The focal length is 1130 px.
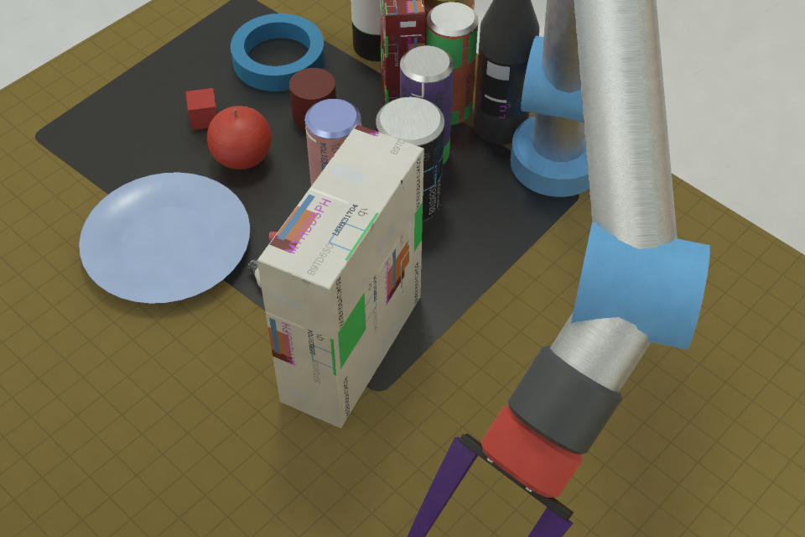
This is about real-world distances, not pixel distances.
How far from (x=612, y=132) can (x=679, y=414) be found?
1.171ft

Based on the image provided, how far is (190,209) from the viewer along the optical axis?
1166 mm

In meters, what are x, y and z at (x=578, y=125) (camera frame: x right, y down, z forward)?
(0.176, -0.143, 1.127)

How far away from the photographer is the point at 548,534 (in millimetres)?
786

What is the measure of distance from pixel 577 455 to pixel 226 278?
0.460 m

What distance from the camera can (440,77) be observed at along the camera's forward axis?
1.102 metres

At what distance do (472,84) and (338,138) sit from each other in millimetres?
223

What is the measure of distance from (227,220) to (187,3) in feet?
1.199

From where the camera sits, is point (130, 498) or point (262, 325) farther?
point (262, 325)

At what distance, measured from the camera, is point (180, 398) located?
1.032m

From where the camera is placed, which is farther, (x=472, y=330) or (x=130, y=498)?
(x=472, y=330)

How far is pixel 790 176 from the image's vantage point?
2.476 metres

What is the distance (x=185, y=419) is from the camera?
1.018 m

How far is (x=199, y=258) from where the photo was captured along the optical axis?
112.7 cm

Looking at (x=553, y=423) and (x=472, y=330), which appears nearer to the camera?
(x=553, y=423)

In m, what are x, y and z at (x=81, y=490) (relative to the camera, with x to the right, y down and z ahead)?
(-0.277, 0.192, 0.975)

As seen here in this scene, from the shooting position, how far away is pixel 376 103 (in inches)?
49.93
